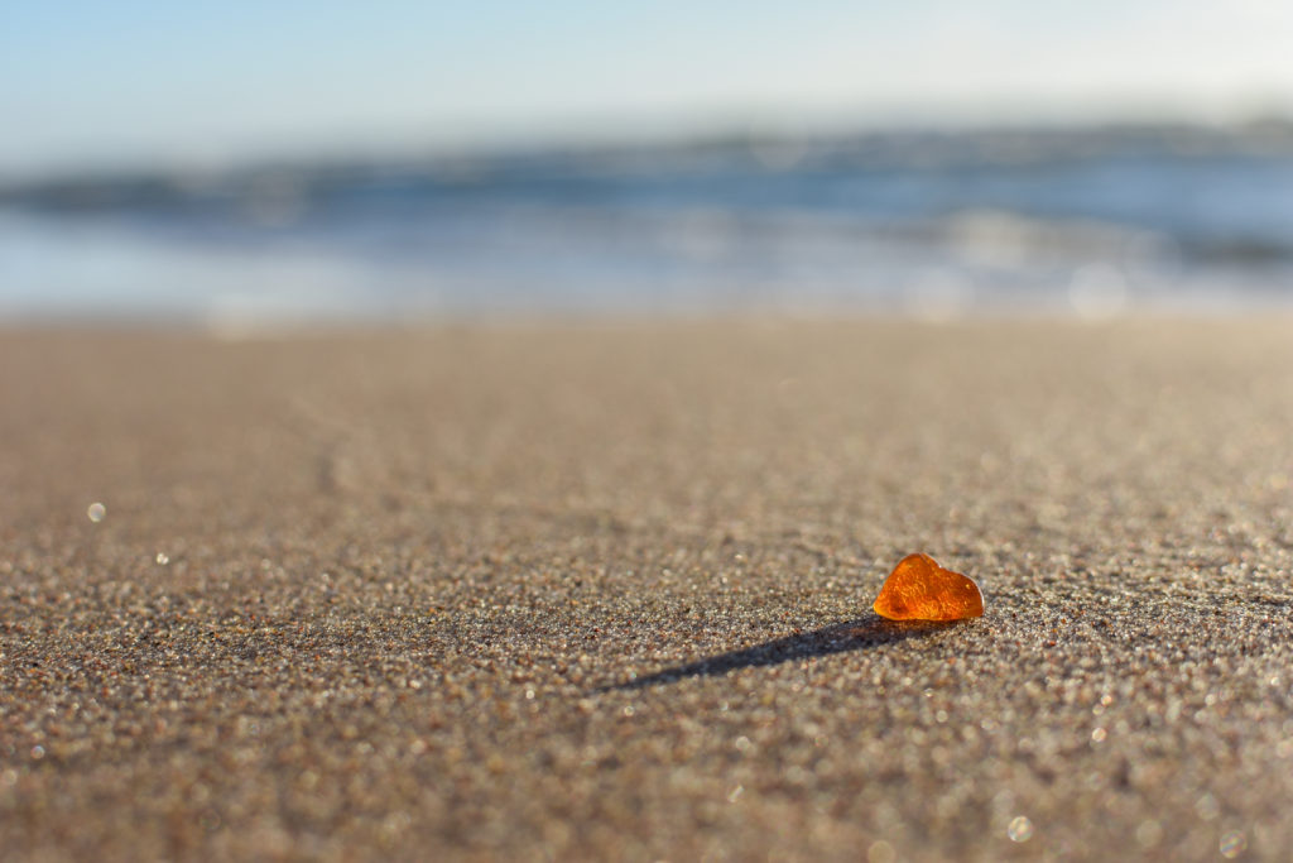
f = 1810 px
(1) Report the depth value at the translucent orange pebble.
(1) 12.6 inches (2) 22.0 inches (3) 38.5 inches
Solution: 1
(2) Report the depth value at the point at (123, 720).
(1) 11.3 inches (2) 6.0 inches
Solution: 1
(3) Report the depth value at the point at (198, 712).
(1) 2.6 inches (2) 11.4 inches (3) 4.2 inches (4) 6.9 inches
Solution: 2
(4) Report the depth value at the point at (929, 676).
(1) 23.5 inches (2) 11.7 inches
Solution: 2
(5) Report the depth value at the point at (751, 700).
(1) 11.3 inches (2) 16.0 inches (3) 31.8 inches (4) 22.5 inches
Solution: 1
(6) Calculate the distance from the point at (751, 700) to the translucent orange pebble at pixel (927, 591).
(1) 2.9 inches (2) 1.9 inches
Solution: 2
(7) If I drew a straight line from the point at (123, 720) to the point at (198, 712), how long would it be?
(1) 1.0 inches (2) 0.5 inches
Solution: 2
